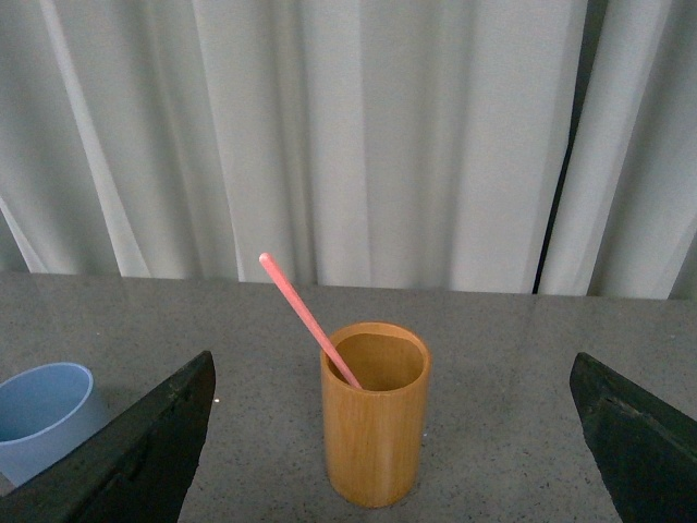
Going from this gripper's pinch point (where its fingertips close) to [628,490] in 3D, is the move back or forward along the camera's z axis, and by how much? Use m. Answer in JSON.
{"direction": "back", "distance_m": 0.019}

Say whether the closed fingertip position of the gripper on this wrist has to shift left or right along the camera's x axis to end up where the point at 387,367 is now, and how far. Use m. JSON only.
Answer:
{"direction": "right", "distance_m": 0.024}

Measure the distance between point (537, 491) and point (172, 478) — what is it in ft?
1.222

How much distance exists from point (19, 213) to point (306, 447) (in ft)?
1.858

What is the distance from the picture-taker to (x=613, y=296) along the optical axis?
0.636 metres

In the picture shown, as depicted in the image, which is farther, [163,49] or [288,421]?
[163,49]

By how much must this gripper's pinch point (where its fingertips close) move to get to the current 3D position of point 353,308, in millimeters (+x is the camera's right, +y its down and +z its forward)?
(-2, 35, 504)

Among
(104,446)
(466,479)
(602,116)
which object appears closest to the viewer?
(104,446)

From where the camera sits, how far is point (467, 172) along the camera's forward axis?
1.806 ft

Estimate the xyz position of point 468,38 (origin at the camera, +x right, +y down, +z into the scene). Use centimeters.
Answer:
(13.5, -26.0, 48.8)

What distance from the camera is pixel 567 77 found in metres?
0.476

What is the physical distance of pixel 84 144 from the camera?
559 millimetres

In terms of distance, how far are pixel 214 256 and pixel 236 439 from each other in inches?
14.34

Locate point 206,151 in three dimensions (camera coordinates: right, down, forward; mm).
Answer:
(-201, -163, 609)

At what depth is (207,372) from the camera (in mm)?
95

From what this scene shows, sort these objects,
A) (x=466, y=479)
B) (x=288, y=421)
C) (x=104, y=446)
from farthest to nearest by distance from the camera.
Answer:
(x=288, y=421) > (x=466, y=479) > (x=104, y=446)

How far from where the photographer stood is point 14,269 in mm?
732

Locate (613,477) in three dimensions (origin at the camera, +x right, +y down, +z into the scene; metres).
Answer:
(0.053, 0.042, 0.085)

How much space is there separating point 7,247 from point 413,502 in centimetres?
74.9

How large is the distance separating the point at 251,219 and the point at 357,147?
0.606 feet

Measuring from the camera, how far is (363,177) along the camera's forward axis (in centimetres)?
54.9

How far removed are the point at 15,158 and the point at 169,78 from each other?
0.251 m

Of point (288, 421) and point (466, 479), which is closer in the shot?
point (466, 479)

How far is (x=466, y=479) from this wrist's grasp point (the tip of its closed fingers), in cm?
33.1

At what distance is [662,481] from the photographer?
0.243ft

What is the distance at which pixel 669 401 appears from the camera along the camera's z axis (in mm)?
448

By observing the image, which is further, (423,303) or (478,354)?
(423,303)
